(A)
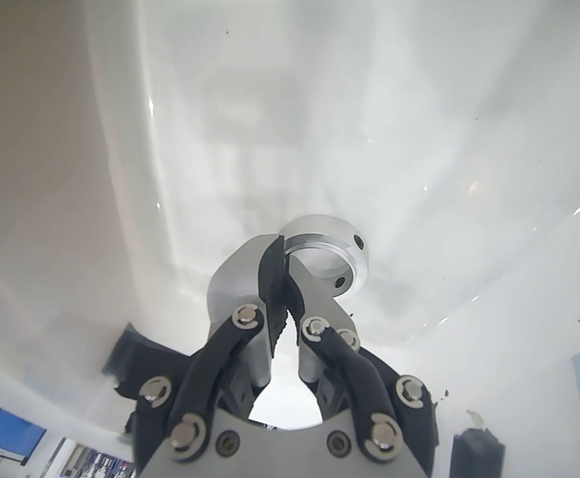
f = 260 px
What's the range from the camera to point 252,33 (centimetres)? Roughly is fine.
9 centimeters
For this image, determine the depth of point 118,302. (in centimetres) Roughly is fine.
15 centimeters
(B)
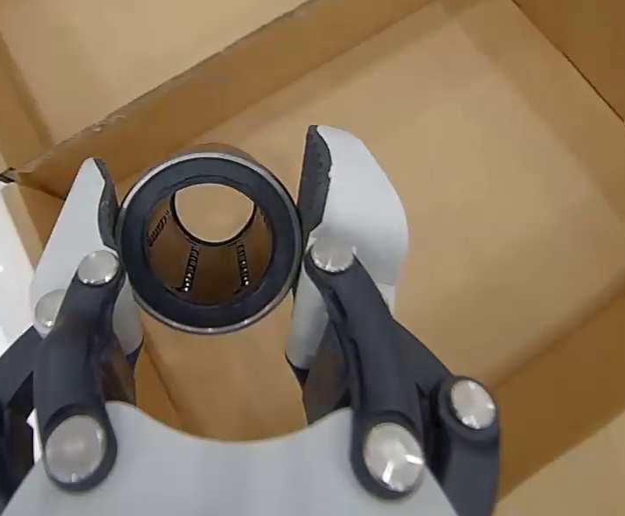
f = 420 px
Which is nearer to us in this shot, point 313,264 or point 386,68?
point 313,264
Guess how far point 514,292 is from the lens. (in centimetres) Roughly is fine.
25 centimeters
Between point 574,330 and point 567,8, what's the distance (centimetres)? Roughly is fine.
18 centimeters
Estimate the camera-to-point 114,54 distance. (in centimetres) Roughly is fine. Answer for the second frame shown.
24 centimeters
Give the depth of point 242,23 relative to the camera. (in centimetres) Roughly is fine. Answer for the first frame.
8 centimeters
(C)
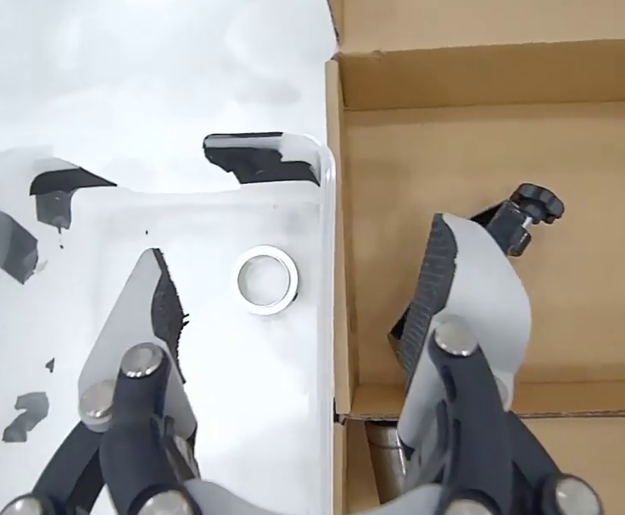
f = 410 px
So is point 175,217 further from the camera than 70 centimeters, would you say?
no
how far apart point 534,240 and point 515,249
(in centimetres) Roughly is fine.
6 centimeters
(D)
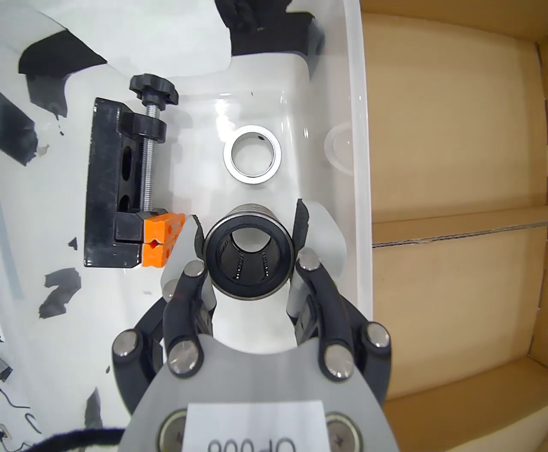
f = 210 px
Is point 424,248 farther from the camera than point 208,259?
yes
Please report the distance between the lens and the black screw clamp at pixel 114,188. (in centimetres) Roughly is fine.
13 centimeters
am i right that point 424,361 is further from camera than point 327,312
yes
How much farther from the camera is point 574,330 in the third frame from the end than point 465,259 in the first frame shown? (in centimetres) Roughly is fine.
13 centimeters
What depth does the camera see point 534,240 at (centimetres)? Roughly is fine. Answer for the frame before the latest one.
28 centimeters
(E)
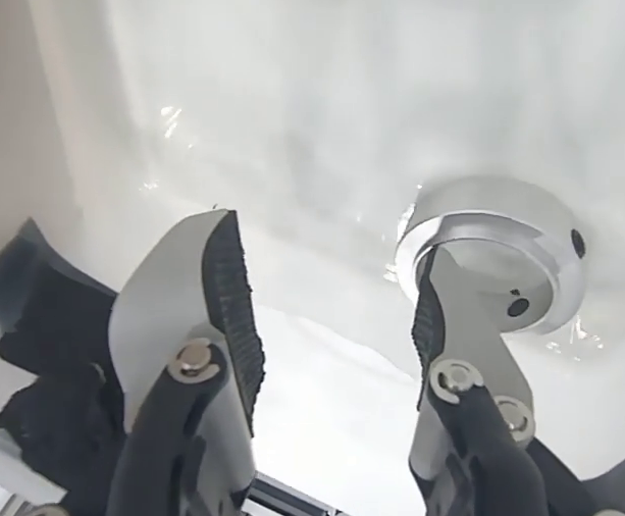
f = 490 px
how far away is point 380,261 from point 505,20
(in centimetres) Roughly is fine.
8 centimeters
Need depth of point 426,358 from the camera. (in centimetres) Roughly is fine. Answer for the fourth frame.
22 centimeters
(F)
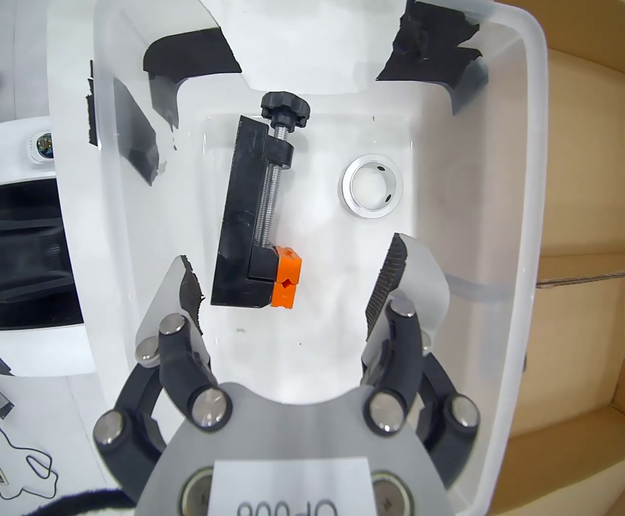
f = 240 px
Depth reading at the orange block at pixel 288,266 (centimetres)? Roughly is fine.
14 centimeters
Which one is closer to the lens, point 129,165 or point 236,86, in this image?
point 129,165
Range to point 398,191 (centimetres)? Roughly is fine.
19 centimeters
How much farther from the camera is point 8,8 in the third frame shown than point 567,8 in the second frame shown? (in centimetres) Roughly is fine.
12 centimeters
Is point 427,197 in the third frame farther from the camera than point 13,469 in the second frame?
yes
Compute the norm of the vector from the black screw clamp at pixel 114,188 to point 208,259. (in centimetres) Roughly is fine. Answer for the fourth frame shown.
8 centimeters
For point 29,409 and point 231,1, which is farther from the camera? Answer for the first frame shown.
point 29,409
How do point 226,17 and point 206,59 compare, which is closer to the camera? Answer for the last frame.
point 206,59
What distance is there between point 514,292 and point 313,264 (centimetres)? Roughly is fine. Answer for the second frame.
19 centimeters
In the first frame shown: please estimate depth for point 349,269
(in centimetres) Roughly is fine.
13 centimeters
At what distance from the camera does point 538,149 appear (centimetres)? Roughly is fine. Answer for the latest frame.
10 centimeters
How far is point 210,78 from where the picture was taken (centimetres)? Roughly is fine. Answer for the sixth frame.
17 centimeters
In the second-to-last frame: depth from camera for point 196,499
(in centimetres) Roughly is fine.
7 centimeters
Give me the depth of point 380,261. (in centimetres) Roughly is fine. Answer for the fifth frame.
16 centimeters
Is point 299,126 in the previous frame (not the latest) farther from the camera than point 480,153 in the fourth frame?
no
